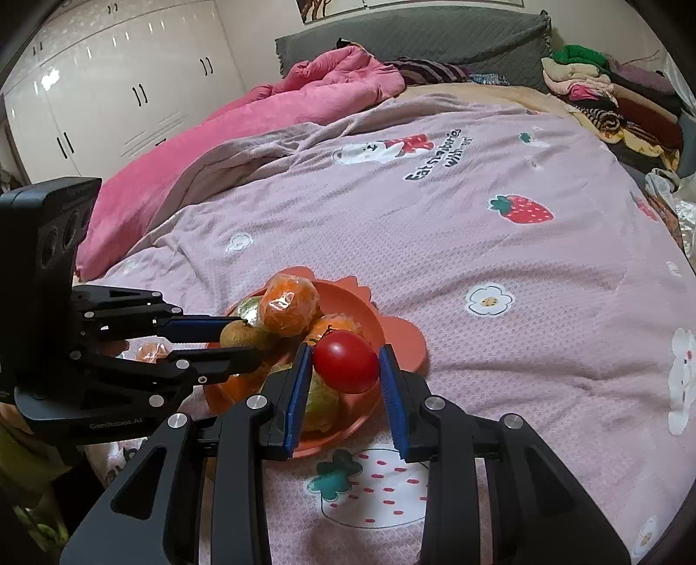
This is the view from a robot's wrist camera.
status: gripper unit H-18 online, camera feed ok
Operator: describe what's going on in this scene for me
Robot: a gripper is holding a small round item over a bowl of produce on a bed, with another gripper reaching in from the left. the bed has a printed cover and a rumpled quilt on it. behind it there are cupboards and a stack of folded fabric.
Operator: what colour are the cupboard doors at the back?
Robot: white
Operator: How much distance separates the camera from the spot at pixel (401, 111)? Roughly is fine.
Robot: In camera coordinates, the spot at pixel (401, 111) has a depth of 508 millimeters.
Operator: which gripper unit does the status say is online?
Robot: H-18
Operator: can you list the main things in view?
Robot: bed, quilt, bowl of fruit, tomato, cupboards, folded clothes, grippers
